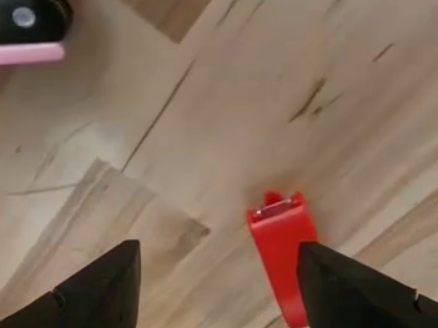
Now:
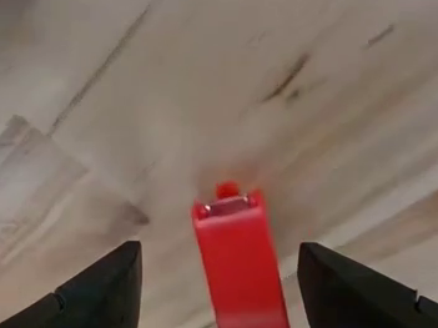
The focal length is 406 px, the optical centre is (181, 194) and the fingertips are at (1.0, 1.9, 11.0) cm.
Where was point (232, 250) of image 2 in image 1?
[284, 244]
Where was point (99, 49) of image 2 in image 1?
[157, 99]
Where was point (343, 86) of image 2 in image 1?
[357, 98]
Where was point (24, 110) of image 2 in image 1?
[102, 154]
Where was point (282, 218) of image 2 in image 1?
[323, 212]
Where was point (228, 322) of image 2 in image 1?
[290, 307]
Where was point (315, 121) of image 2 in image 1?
[338, 129]
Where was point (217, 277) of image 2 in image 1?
[274, 269]
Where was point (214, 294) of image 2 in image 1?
[273, 285]
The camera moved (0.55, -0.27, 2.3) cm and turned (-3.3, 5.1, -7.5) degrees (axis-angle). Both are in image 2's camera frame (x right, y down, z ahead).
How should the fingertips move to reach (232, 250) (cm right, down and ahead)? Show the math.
Match in image 1: (284, 244)
Lens distortion: small
Without the rotation = (284, 244) rotated by (3.3, -5.1, 7.5) degrees = (240, 230)
Disparity in y = 230 - 250 = -20 px
Pixels from centre = 230 - 194 = 36 px
Depth = (focal length * move down - pixels from centre * move ahead) / disparity = (406 * (-0.27) - 36 * 2.3) / (-20) = (-109.62 - 82.8) / (-20) = -192.42 / (-20) = 9.6 cm
Right of the camera = (x - centre x) * depth / focal length = (232 - 181) * 9.6 / 406 = 1.2 cm
Down from the camera = (y - centre y) * depth / focal length = (250 - 194) * 9.6 / 406 = 1.3 cm
Offset = (right, down, depth) - fingertips = (1.2, 1.3, 9.6) - (1.0, 1.9, 11.0) = (0.2, -0.6, -1.4) cm
Between the fingers? yes
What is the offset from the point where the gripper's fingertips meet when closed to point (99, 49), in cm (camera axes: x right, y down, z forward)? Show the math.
Match in image 1: (157, 99)
Lens distortion: small
Without the rotation = (157, 99) rotated by (3.3, -5.1, 7.5) degrees = (134, 68)
Disparity in x = 134 - 99 = 35 px
Pixels from centre = 134 - 181 = -47 px
Depth = (focal length * move right - pixels from centre * move ahead) / disparity = (406 * 0.55 - (-47) * 2.3) / 35 = (223.3 - (-108.1)) / 35 = 331.4 / 35 = 9.5 cm
Right of the camera = (x - centre x) * depth / focal length = (99 - 181) * 9.5 / 406 = -1.9 cm
Down from the camera = (y - centre y) * depth / focal length = (49 - 194) * 9.5 / 406 = -3.4 cm
Offset = (right, down, depth) - fingertips = (-1.9, -3.4, 9.5) - (1.0, 1.9, 11.0) = (-2.9, -5.3, -1.5) cm
Between the fingers? no
